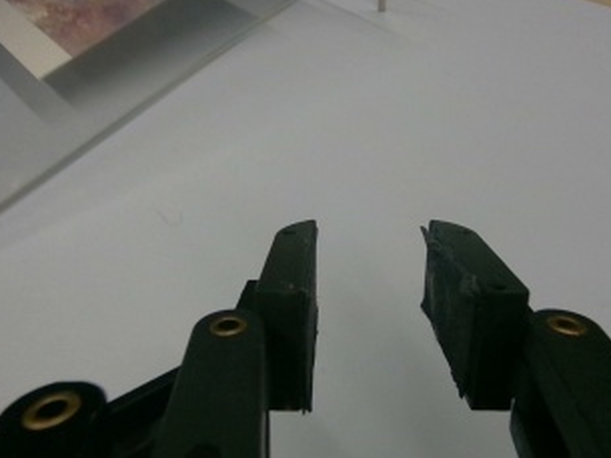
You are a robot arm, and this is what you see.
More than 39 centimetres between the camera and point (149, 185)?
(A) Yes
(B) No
(B)

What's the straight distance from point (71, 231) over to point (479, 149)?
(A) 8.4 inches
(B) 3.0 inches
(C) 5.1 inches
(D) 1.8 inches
(A)

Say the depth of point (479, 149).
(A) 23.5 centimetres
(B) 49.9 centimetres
(A)

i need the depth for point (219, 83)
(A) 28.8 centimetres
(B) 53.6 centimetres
(A)

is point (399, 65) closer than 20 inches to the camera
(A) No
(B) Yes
(B)

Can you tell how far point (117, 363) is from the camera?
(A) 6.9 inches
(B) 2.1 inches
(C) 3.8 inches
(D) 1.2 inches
(A)

